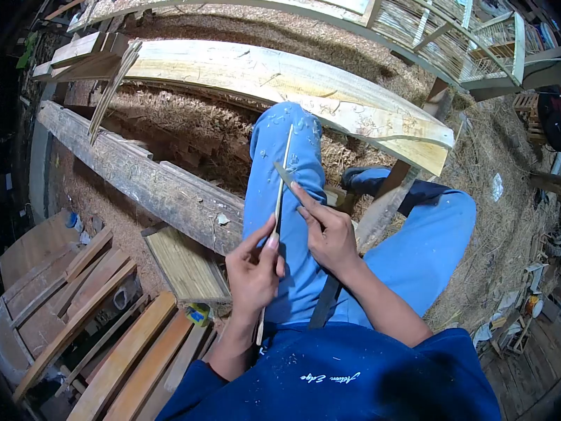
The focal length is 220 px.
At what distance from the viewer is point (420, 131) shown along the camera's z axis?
0.34 meters

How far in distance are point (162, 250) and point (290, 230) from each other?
0.77m

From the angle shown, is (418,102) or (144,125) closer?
(418,102)

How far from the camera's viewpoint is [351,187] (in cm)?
83.9

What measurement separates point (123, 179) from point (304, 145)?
556 mm

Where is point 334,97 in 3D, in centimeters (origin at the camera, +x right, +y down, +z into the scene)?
(10.3, -21.7, 36.5)

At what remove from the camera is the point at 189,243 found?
0.82m

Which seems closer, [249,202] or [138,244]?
[249,202]

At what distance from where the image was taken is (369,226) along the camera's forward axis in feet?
1.72

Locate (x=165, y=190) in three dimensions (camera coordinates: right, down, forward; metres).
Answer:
(-0.301, -0.053, 0.505)

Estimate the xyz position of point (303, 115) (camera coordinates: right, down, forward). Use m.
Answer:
(0.038, -0.157, 0.332)

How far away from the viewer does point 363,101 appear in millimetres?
355

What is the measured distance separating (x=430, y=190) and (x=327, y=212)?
1.235 feet

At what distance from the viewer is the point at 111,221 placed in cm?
127.8

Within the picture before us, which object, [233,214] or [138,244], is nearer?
[233,214]

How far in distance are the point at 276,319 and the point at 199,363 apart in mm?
174

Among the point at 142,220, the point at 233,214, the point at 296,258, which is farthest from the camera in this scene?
the point at 142,220

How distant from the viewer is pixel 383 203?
1.649 feet

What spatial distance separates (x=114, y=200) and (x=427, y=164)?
1807 mm

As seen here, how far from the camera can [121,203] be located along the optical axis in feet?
4.09

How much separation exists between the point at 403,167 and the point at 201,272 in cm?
83.5

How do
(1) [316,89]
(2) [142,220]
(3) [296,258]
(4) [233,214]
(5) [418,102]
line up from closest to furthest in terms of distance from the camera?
(3) [296,258]
(1) [316,89]
(4) [233,214]
(5) [418,102]
(2) [142,220]

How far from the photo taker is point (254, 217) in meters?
0.34
